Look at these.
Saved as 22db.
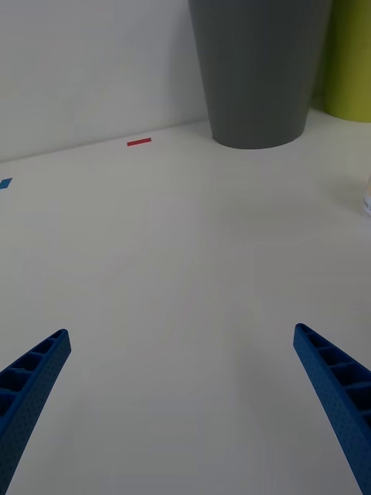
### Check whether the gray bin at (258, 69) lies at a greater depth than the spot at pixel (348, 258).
Yes

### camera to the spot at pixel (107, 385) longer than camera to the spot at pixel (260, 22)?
No

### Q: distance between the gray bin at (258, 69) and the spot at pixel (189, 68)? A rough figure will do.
0.19 meters

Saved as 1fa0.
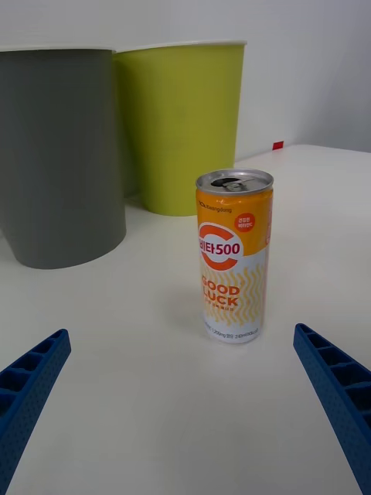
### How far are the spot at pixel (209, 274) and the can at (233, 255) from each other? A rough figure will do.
0.03 meters

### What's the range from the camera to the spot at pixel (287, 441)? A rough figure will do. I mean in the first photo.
0.17 meters

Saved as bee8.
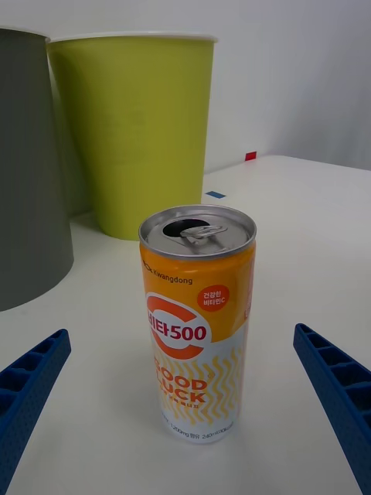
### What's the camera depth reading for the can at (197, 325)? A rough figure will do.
0.13 meters

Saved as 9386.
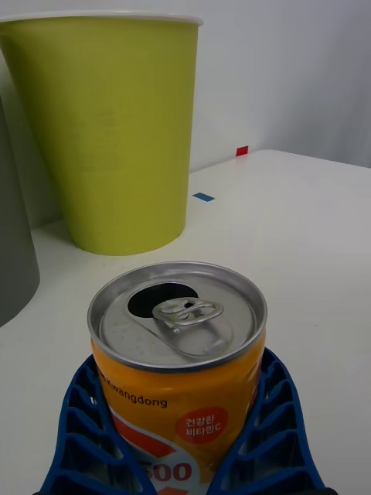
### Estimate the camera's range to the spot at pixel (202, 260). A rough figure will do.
0.35 meters

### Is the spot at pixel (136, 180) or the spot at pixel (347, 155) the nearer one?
The spot at pixel (136, 180)

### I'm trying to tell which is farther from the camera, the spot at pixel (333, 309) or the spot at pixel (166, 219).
The spot at pixel (166, 219)

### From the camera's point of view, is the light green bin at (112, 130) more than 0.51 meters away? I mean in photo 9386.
No

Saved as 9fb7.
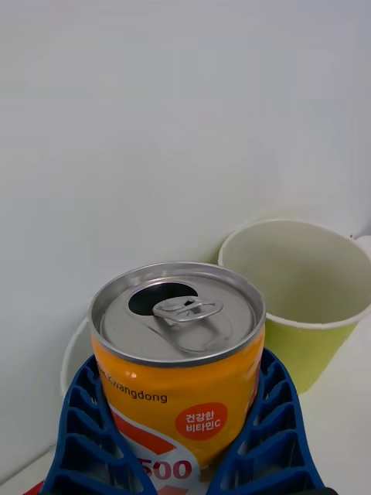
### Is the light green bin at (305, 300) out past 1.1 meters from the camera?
No

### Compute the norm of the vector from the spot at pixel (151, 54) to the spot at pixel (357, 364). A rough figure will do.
0.57 meters

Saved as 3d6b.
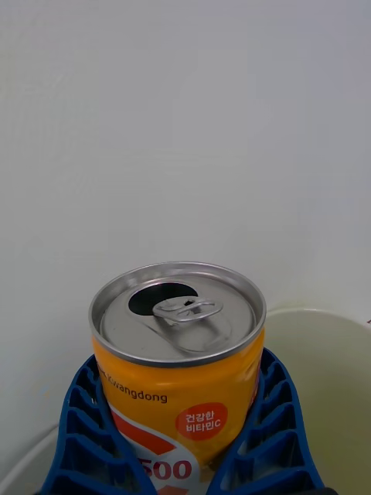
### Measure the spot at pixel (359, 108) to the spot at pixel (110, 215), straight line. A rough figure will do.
0.28 meters

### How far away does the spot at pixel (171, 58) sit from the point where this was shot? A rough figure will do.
0.19 meters

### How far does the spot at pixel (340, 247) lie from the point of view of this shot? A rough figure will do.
0.38 meters

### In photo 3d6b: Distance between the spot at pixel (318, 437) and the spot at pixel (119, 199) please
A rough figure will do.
0.40 meters

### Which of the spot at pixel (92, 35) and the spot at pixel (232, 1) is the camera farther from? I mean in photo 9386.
The spot at pixel (232, 1)

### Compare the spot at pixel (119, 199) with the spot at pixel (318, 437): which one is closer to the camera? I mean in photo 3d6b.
The spot at pixel (119, 199)

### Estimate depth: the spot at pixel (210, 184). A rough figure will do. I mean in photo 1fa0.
0.21 meters

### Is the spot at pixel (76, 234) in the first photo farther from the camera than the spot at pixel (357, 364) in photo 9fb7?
No

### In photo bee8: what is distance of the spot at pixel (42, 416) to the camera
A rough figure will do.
0.20 meters

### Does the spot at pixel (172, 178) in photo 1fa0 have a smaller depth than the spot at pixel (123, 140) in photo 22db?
Yes

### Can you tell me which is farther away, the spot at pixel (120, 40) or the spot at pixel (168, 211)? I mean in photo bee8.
The spot at pixel (120, 40)

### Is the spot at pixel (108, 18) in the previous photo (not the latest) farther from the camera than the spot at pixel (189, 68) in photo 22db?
No

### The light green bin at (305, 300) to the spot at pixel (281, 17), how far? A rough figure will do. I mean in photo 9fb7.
0.40 meters

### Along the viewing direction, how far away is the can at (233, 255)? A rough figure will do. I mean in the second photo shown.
0.21 meters

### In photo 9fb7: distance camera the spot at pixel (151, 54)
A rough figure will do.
0.28 meters

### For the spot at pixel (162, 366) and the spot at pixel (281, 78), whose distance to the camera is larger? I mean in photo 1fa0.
The spot at pixel (281, 78)

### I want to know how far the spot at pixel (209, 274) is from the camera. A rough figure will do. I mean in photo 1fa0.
0.23 meters

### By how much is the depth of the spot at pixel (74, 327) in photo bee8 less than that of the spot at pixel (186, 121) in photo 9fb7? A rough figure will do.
0.06 meters

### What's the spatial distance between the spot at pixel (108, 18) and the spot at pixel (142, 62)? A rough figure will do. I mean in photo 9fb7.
0.04 meters

